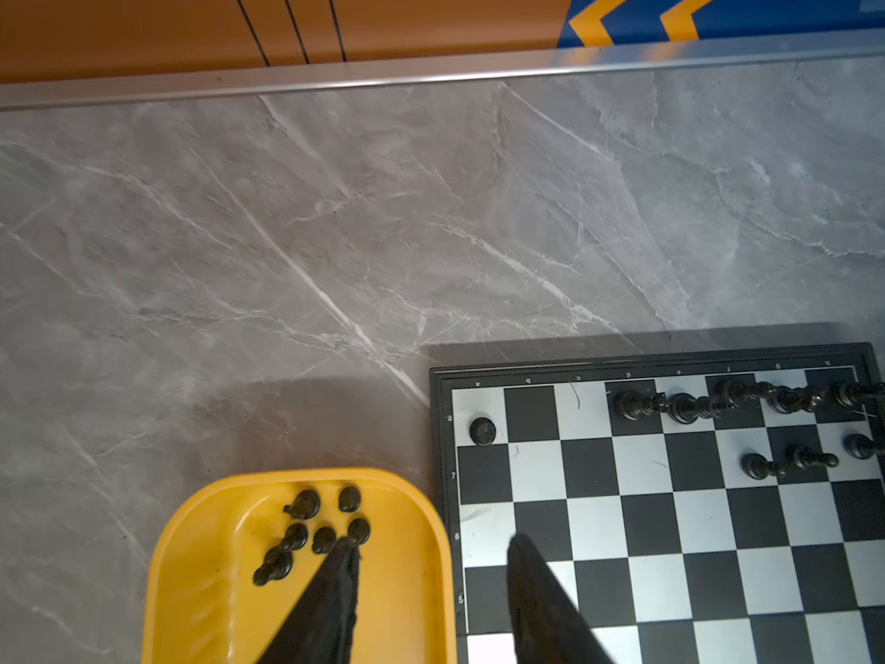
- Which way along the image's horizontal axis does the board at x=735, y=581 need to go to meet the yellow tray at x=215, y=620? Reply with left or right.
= left
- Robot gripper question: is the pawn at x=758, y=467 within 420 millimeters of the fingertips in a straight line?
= Yes
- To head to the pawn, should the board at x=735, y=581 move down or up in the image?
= up
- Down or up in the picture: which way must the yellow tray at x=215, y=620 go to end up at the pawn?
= up
